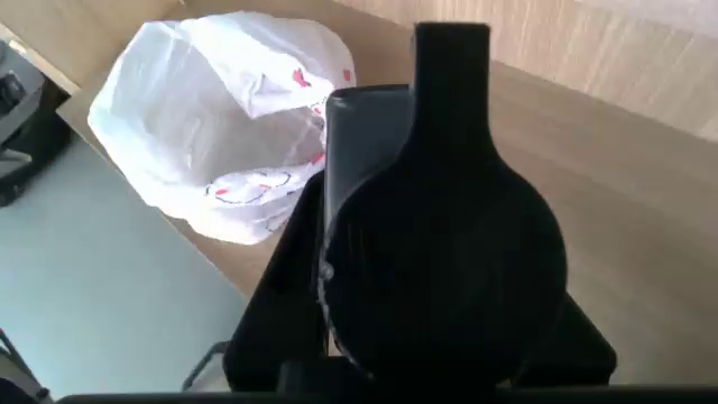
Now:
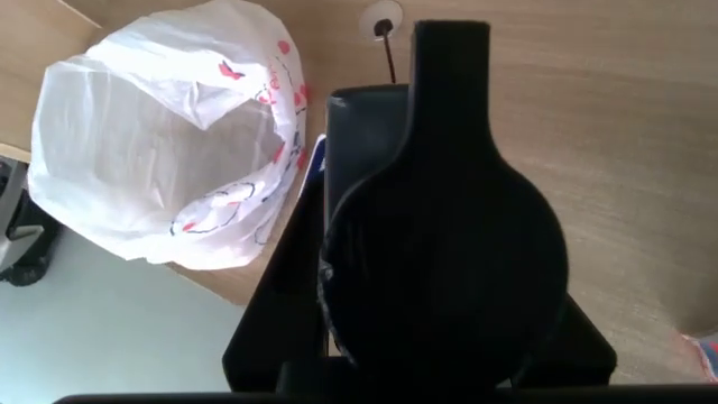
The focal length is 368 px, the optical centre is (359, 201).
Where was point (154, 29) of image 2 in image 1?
[249, 24]
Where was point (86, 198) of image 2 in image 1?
[132, 140]
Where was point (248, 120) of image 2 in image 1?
[292, 124]
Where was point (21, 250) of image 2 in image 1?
[1, 173]
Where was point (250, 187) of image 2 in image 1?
[286, 177]
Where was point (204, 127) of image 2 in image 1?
[253, 116]
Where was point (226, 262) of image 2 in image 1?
[233, 236]
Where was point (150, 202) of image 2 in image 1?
[182, 163]
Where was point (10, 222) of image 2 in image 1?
[4, 142]
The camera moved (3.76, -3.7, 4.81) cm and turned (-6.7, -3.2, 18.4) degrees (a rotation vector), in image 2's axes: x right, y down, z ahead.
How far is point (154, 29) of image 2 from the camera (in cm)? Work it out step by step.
Match in image 1: (249, 24)
Lens distortion: small
Without the rotation = (249, 24) rotated by (6.7, 3.2, -18.4) degrees = (206, 16)
Shift in x = 206 - 154 = 52 px
Pixels from centre = 206 - 359 = -153 px
Depth = (focal length × move right - pixels from centre × move ahead) / shift = (368 × 3.76 - (-153) × 4.81) / 52 = (1383.68 - (-735.93)) / 52 = 2119.61 / 52 = 40.8 cm
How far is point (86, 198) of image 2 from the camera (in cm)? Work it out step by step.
Match in image 1: (132, 140)
Lens distortion: small
Without the rotation = (132, 140) rotated by (6.7, 3.2, -18.4) degrees = (142, 169)
Shift in x = 142 - 86 = 56 px
Pixels from centre = 142 - 359 = -217 px
Depth = (focal length × move right - pixels from centre × move ahead) / shift = (368 × 3.76 - (-217) × 4.81) / 56 = (1383.68 - (-1043.77)) / 56 = 2427.45 / 56 = 43.3 cm
